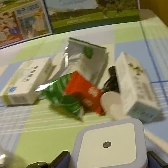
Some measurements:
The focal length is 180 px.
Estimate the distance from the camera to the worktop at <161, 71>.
0.312 metres
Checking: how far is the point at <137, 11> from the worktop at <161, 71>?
0.289 metres
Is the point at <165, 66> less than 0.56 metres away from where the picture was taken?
yes
